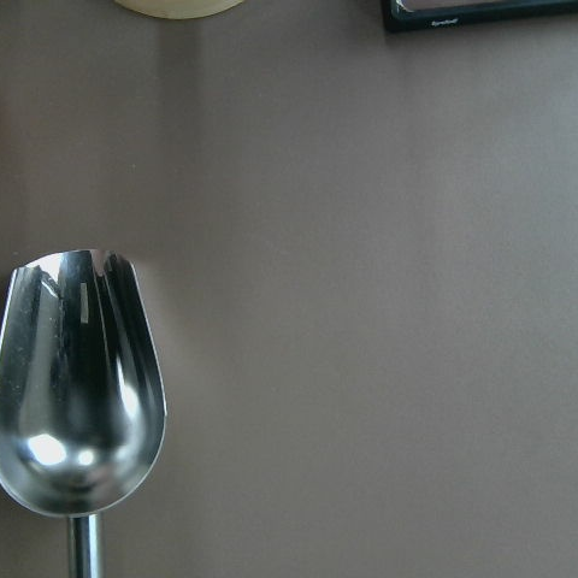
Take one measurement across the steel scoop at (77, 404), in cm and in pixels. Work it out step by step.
Physical size ≈ 14.6 cm
Edges: (60, 515), (101, 252)
Size in pixels = √((101 − 60)² + (515 − 252)²) = 266 px
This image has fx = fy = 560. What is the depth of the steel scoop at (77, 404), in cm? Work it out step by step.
Distance from the camera = focal length × physical size ÷ size in pixels = 560 × 14.6 ÷ 266 = 30.7 cm
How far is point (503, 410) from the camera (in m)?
0.340
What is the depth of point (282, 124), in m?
0.340
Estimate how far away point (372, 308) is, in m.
0.340
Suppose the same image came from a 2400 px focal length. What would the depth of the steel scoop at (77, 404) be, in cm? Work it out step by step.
Distance from the camera = focal length × physical size ÷ size in pixels = 2400 × 14.6 ÷ 266 = 131.7 cm
